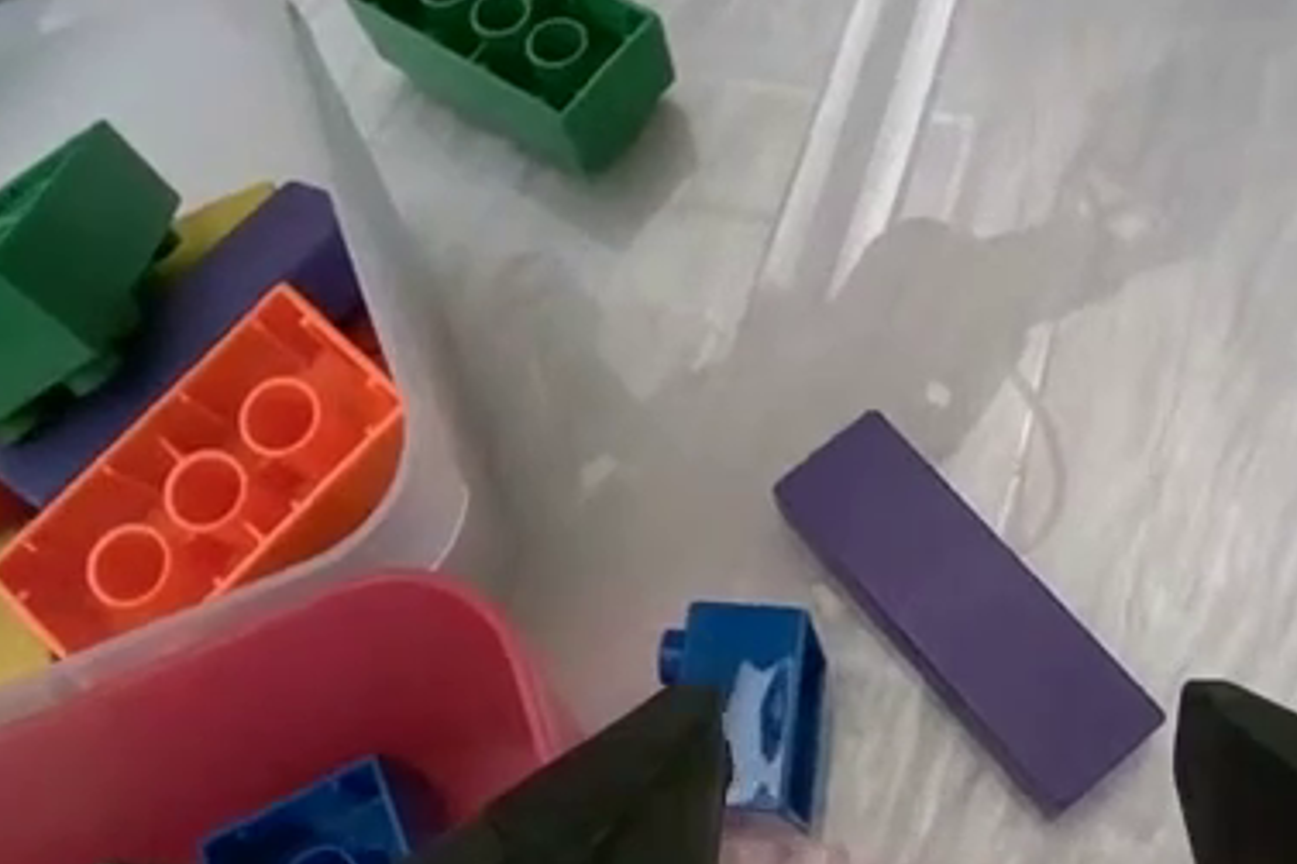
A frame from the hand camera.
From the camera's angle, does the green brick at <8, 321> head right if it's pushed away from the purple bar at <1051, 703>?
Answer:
no
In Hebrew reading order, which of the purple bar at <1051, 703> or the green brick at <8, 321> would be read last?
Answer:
the green brick
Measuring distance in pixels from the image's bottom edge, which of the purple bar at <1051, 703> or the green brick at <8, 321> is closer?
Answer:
the purple bar
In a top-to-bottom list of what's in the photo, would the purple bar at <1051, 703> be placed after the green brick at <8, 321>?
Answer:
yes
